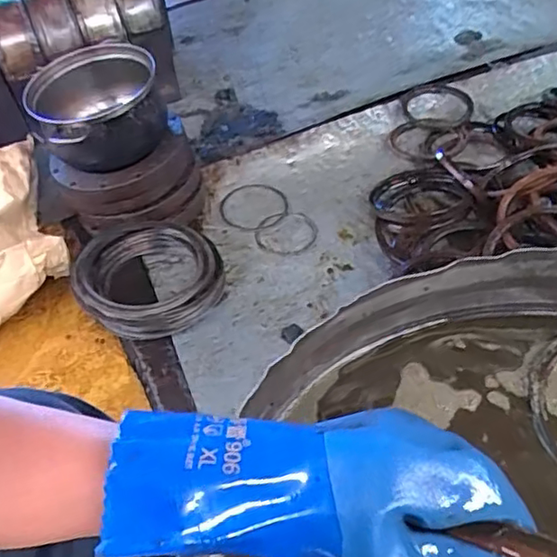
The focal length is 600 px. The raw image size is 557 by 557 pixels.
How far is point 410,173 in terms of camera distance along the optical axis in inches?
44.95

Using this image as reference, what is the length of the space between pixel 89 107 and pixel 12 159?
16.7 cm

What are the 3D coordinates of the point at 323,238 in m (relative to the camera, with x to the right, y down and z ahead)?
(0.079, -0.071, 1.061)

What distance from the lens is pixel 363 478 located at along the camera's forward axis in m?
0.286

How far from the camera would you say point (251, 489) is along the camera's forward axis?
0.287 metres

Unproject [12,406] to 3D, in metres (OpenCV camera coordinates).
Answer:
(-0.146, 0.070, 0.325)

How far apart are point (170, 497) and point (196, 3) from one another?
181.7 centimetres

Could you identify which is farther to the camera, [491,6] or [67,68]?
[491,6]

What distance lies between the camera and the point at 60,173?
1000 mm

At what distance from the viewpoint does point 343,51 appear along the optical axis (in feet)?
5.131

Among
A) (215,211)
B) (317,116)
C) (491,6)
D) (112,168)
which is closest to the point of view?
(112,168)

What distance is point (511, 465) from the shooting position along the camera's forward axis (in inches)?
18.97

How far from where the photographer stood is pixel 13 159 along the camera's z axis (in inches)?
40.90

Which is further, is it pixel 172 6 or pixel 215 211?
pixel 172 6

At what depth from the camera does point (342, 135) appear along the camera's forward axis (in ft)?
4.000

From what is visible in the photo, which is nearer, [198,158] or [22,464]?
[22,464]

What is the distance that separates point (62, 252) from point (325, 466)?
0.835m

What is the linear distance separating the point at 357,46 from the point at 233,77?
0.367 m

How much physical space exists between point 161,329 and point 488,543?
0.664 m

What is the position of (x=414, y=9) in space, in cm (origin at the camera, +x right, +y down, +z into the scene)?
(39.7, -78.8, 174.4)

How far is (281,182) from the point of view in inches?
45.25

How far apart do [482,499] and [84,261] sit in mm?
766

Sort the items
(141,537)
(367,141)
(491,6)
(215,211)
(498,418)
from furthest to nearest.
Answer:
1. (491,6)
2. (367,141)
3. (215,211)
4. (498,418)
5. (141,537)
